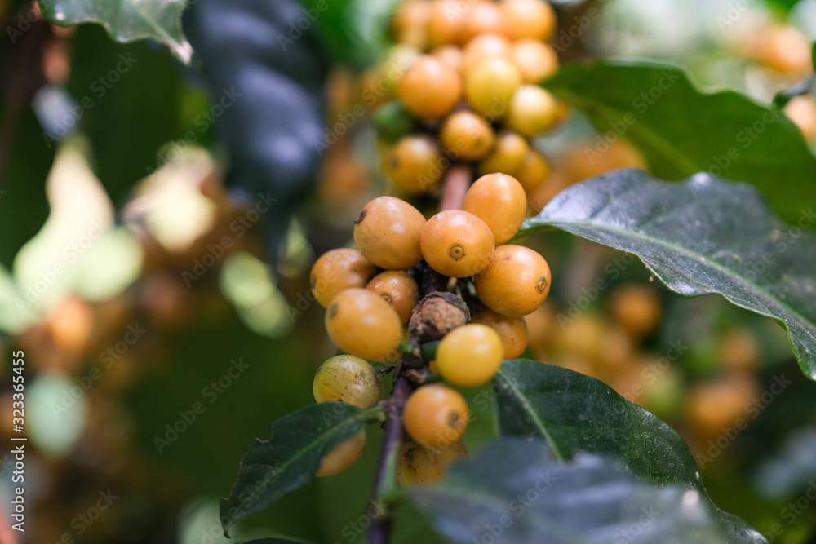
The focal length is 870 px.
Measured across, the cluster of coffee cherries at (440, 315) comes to 4.3 centimetres.
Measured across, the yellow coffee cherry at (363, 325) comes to 1.4 centimetres.
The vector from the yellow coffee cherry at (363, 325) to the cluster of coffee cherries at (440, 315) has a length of 1.6 centimetres.
